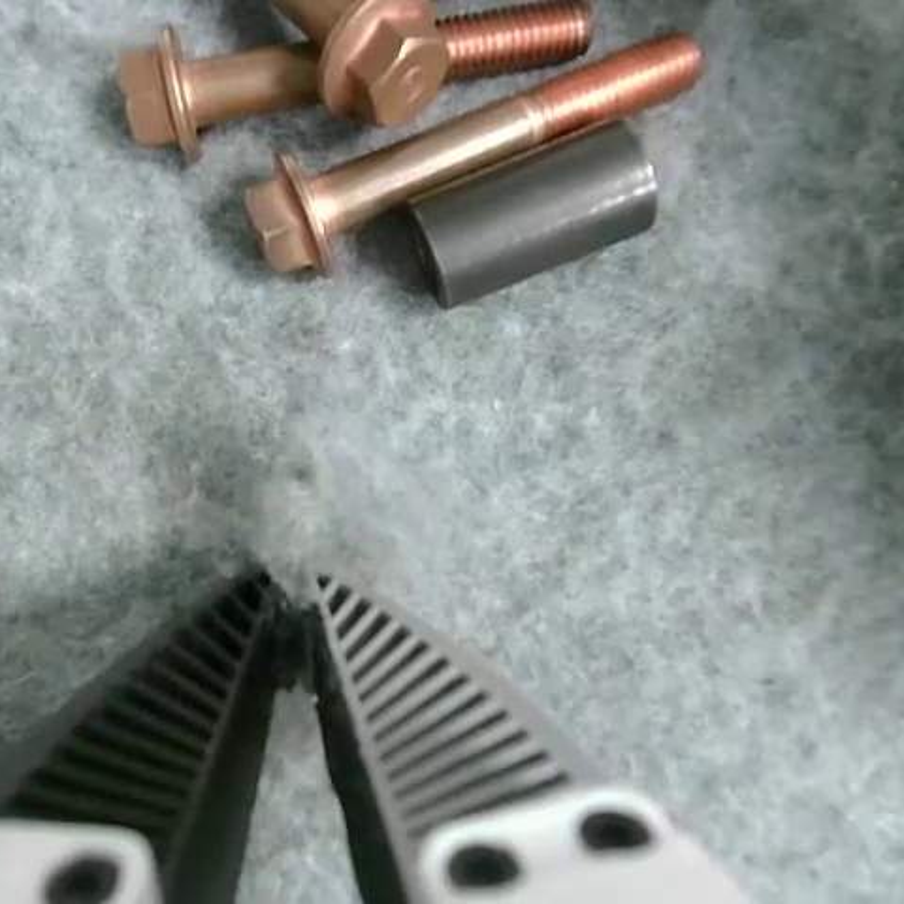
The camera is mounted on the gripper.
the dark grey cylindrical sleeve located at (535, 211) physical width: 0.017 m.
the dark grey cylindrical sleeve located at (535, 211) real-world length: 0.036 m.
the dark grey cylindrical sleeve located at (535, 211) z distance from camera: 0.126 m.
